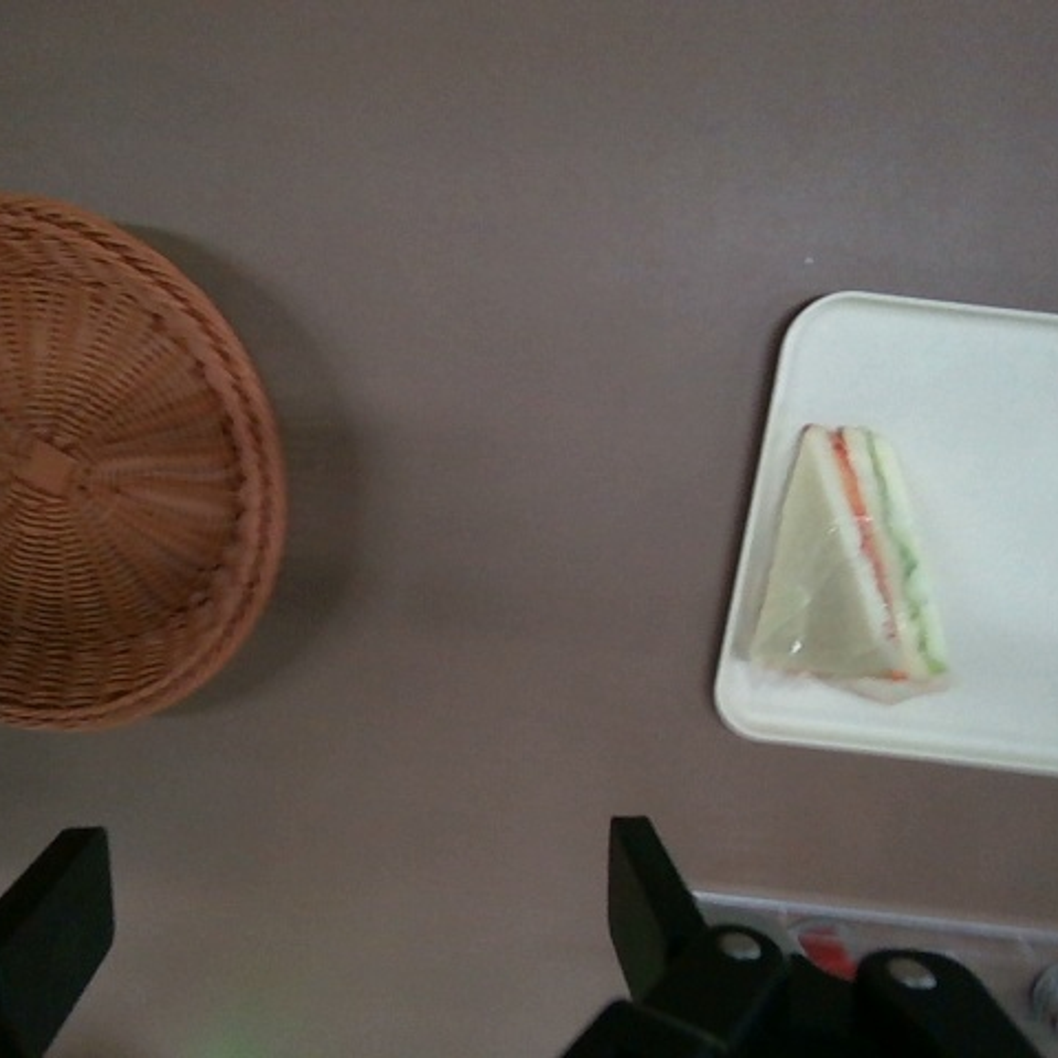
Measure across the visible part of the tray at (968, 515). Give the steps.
Actual size ≈ 26.9 cm
Edges: (941, 761), (991, 310)
Size in pixels = sqrt((991 - 941)^2 + (761 - 310)^2) = 454 px
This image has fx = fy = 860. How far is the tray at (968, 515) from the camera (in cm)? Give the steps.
Depth = focal length * actual size / size in pixels = 860 * 26.9 / 454 = 51.0 cm
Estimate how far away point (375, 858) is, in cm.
56.8
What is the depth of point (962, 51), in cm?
43.2
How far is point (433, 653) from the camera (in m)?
0.530
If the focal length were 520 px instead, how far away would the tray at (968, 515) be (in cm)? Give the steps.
Depth = focal length * actual size / size in pixels = 520 * 26.9 / 454 = 30.8 cm
